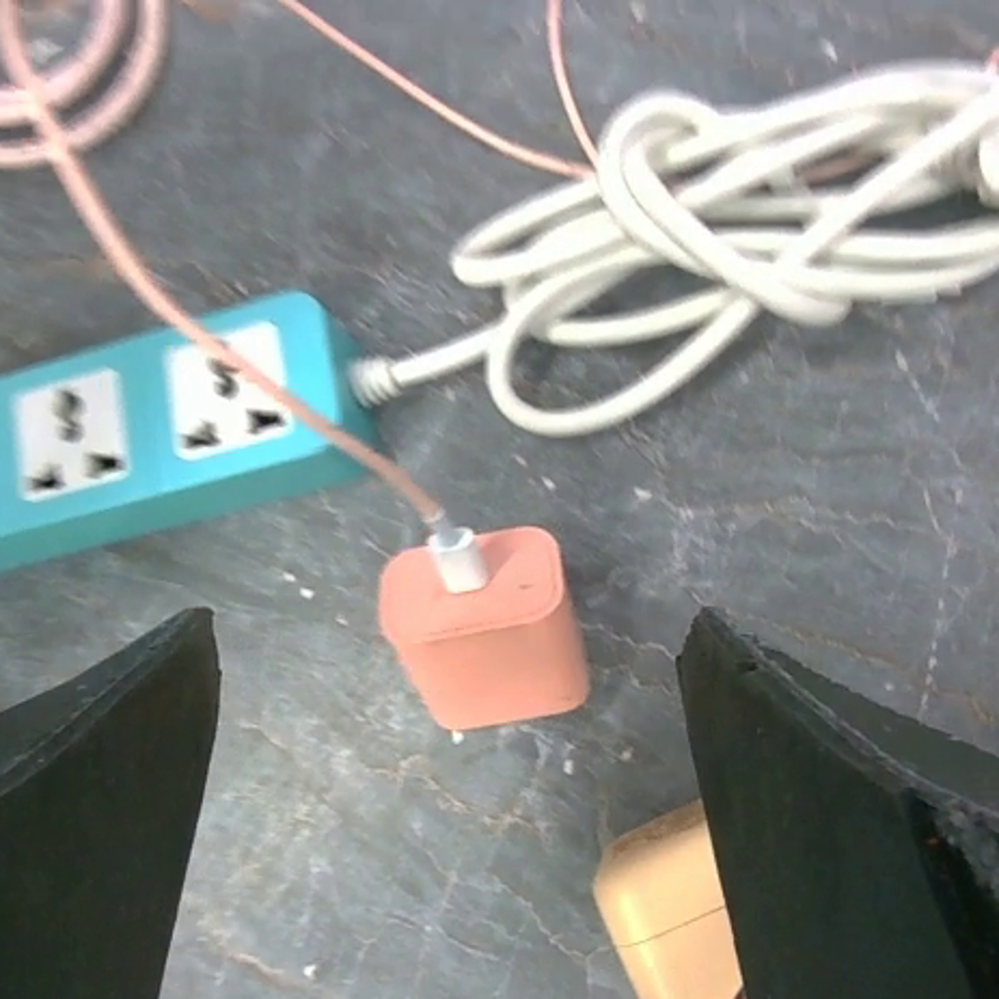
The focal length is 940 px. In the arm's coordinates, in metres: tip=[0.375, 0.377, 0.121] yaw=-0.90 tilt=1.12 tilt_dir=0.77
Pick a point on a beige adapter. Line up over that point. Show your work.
Beige adapter: at (659, 931)
Where the gripper would land: (508, 659)
Error right in the image ≈ 0.032 m
Error up in the image ≈ -0.055 m
Image right, in the arm's axes = (cos(yaw), sin(yaw)) = (cos(-0.90), sin(-0.90)) = (0.622, -0.783)
Image up, in the arm's axes = (-sin(yaw), cos(yaw)) = (0.783, 0.622)
Move = error right · image right + error up · image up = 0.032 · (0.622, -0.783) + (-0.055) · (0.783, 0.622) = (-0.023, -0.059) m
Goal = tip + move = (0.375, 0.377) + (-0.023, -0.059) = (0.352, 0.318) m
Distance to move = √((-0.023)² + (-0.059)²) = 0.063 m
Already lined up (within 0.02 m)? 0.063 ≥ 0.02, so no
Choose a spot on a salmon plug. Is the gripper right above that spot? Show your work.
Salmon plug: at (482, 626)
Where the gripper would land: (508, 659)
Error right in the image ≈ -0.005 m
Error up in the image ≈ 0.007 m
Image right, in the arm's axes = (cos(yaw), sin(yaw)) = (cos(-0.90), sin(-0.90)) = (0.622, -0.783)
Image up, in the arm's axes = (-sin(yaw), cos(yaw)) = (0.783, 0.622)
Move = error right · image right + error up · image up = -0.005 · (0.622, -0.783) + 0.007 · (0.783, 0.622) = (0.002, 0.008) m
Goal = tip + move = (0.375, 0.377) + (0.002, 0.008) = (0.377, 0.385) m
Distance to move = √(0.002² + 0.008²) = 0.008 m
Lined up (within 0.02 m)? 0.008 < 0.02, so yes
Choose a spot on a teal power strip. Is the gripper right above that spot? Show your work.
Teal power strip: at (100, 432)
Where the gripper would land: (508, 659)
Error right in the image ≈ -0.119 m
Error up in the image ≈ 0.067 m
Image right, in the arm's axes = (cos(yaw), sin(yaw)) = (cos(-0.90), sin(-0.90)) = (0.622, -0.783)
Image up, in the arm's axes = (-sin(yaw), cos(yaw)) = (0.783, 0.622)
Move = error right · image right + error up · image up = -0.119 · (0.622, -0.783) + 0.067 · (0.783, 0.622) = (-0.022, 0.135) m
Goal = tip + move = (0.375, 0.377) + (-0.022, 0.135) = (0.353, 0.512) m
Distance to move = √((-0.022)² + 0.135²) = 0.137 m
Lined up (within 0.02 m)? 0.137 ≥ 0.02, so no
